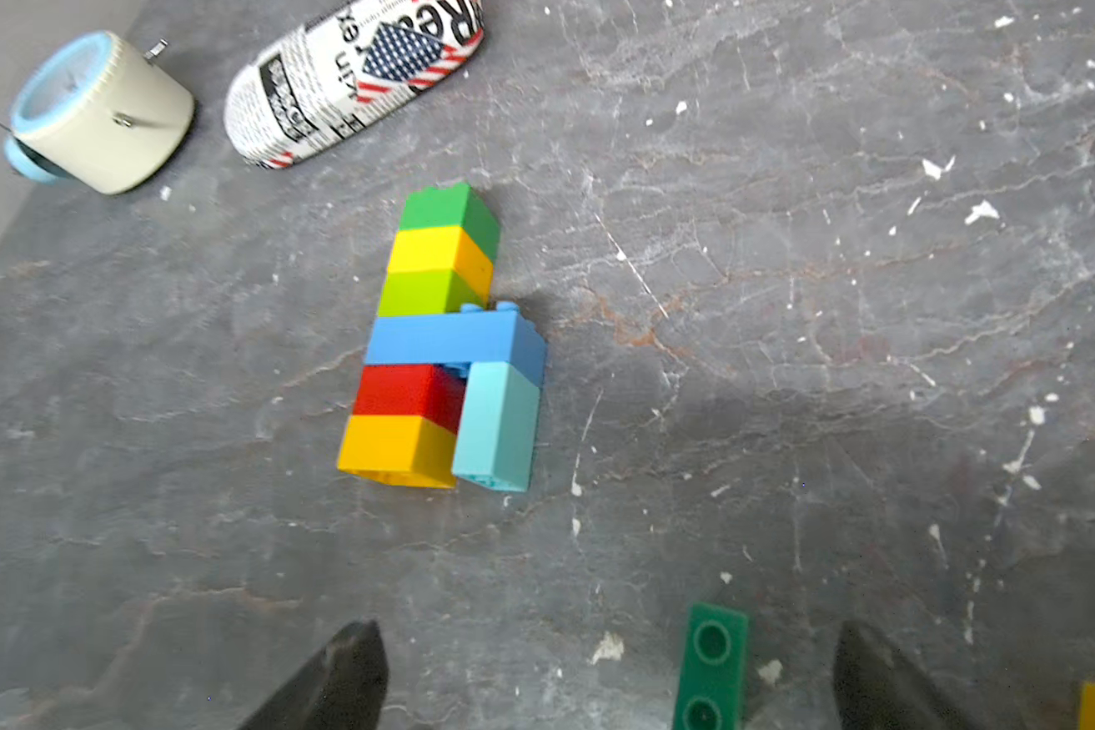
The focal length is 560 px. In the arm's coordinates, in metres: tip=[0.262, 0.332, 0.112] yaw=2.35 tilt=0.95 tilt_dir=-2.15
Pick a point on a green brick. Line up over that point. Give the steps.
Green brick: pixel (707, 679)
Going straight down, the gripper lands at: (685, 640)
Error right in the image ≈ 0.006 m
Error up in the image ≈ -0.008 m
Image right, in the arm's axes = (cos(yaw), sin(yaw)) = (cos(2.35), sin(2.35)) = (-0.703, 0.711)
Image up, in the arm's axes = (-sin(yaw), cos(yaw)) = (-0.711, -0.703)
Move = error right * image right + error up * image up = 0.006 * (-0.703, 0.711) + (-0.008) * (-0.711, -0.703) = (0.001, 0.010) m
Target = tip + move = (0.262, 0.332) + (0.001, 0.010) = (0.263, 0.342) m
Distance to move = sqrt(0.001^2 + 0.010^2) = 0.010 m
Lined up before the move (within 0.02 m)? 0.010 < 0.02, so yes
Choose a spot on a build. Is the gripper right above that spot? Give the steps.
Build: pixel (444, 346)
Going straight down, the gripper lands at: (685, 640)
Error right in the image ≈ -0.088 m
Error up in the image ≈ 0.089 m
Image right, in the arm's axes = (cos(yaw), sin(yaw)) = (cos(2.35), sin(2.35)) = (-0.703, 0.711)
Image up, in the arm's axes = (-sin(yaw), cos(yaw)) = (-0.711, -0.703)
Move = error right * image right + error up * image up = -0.088 * (-0.703, 0.711) + 0.089 * (-0.711, -0.703) = (-0.001, -0.125) m
Target = tip + move = (0.262, 0.332) + (-0.001, -0.125) = (0.261, 0.207) m
Distance to move = sqrt((-0.001)^2 + (-0.125)^2) = 0.125 m
Lined up (within 0.02 m)? 0.125 >= 0.02, so no
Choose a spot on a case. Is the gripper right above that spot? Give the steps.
Case: pixel (356, 66)
Going straight down, the gripper lands at: (685, 640)
Error right in the image ≈ -0.163 m
Error up in the image ≈ 0.246 m
Image right, in the arm's axes = (cos(yaw), sin(yaw)) = (cos(2.35), sin(2.35)) = (-0.703, 0.711)
Image up, in the arm's axes = (-sin(yaw), cos(yaw)) = (-0.711, -0.703)
Move = error right * image right + error up * image up = -0.163 * (-0.703, 0.711) + 0.246 * (-0.711, -0.703) = (-0.060, -0.289) m
Target = tip + move = (0.262, 0.332) + (-0.060, -0.289) = (0.202, 0.043) m
Distance to move = sqrt((-0.060)^2 + (-0.289)^2) = 0.295 m
Lined up (within 0.02 m)? 0.295 >= 0.02, so no
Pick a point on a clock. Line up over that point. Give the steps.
Clock: pixel (100, 112)
Going straight down, the gripper lands at: (685, 640)
Error right in the image ≈ -0.326 m
Error up in the image ≈ 0.246 m
Image right, in the arm's axes = (cos(yaw), sin(yaw)) = (cos(2.35), sin(2.35)) = (-0.703, 0.711)
Image up, in the arm's axes = (-sin(yaw), cos(yaw)) = (-0.711, -0.703)
Move = error right * image right + error up * image up = -0.326 * (-0.703, 0.711) + 0.246 * (-0.711, -0.703) = (0.054, -0.405) m
Target = tip + move = (0.262, 0.332) + (0.054, -0.405) = (0.316, -0.073) m
Distance to move = sqrt(0.054^2 + (-0.405)^2) = 0.409 m
Lined up before the move (within 0.02 m)? 0.409 >= 0.02, so no
